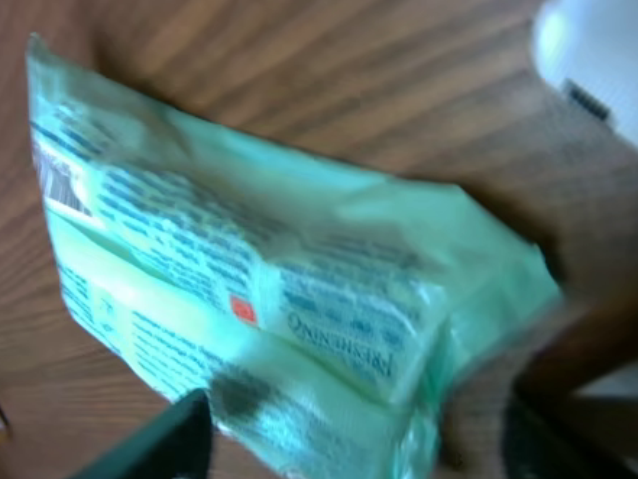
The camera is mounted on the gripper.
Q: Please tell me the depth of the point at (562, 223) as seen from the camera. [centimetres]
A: approximately 7.6 centimeters
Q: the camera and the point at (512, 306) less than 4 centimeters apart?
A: no
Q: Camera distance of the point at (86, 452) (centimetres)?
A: approximately 25.9 centimeters
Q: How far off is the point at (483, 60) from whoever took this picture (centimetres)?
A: approximately 7.5 centimeters
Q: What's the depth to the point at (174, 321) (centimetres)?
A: approximately 11.1 centimeters
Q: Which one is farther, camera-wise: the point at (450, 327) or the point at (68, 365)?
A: the point at (68, 365)
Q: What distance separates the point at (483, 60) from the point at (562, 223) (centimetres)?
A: approximately 3.0 centimeters
